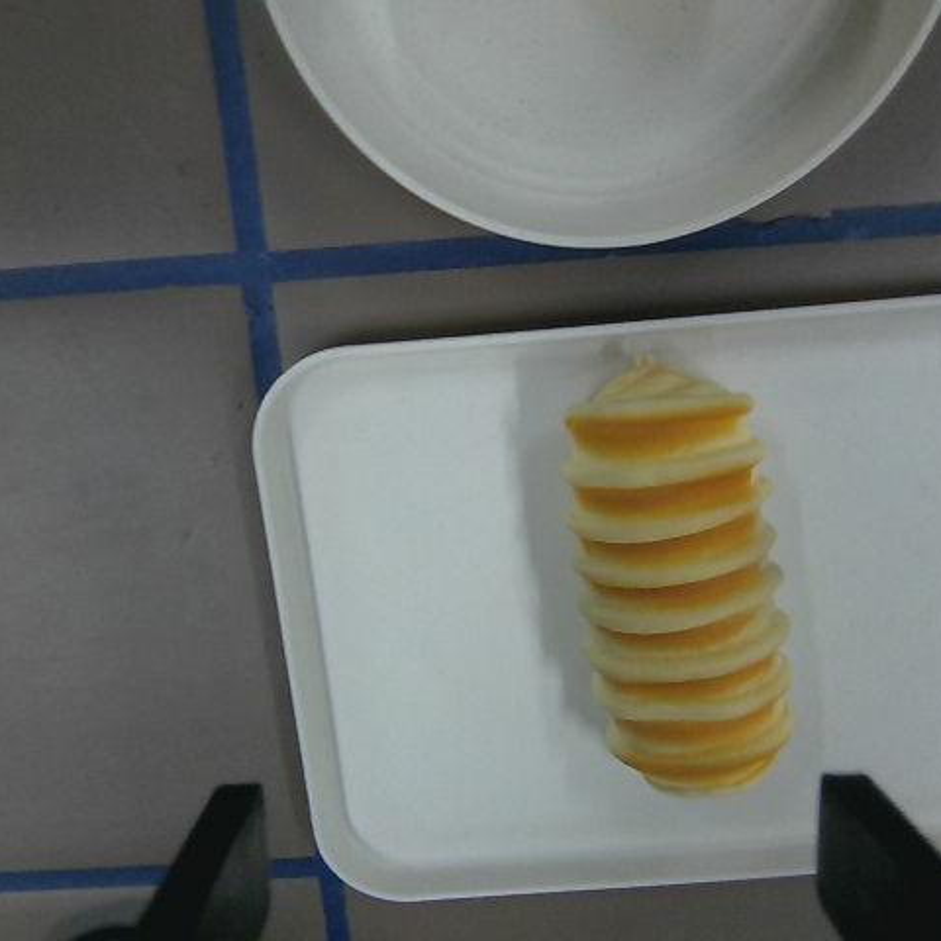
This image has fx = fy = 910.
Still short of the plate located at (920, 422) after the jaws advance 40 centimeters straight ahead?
No
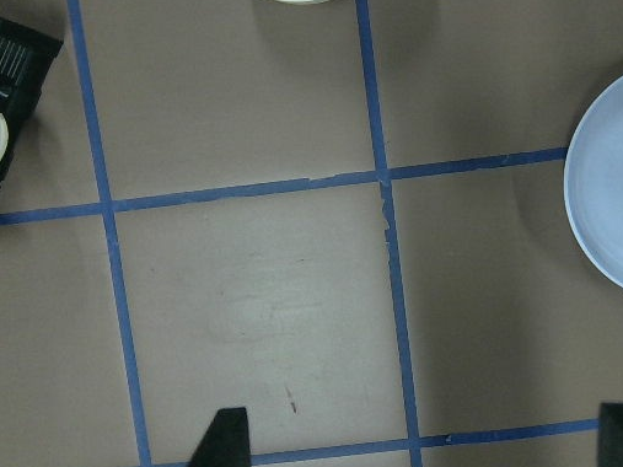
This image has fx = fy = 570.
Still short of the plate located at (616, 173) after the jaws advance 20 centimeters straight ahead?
Yes
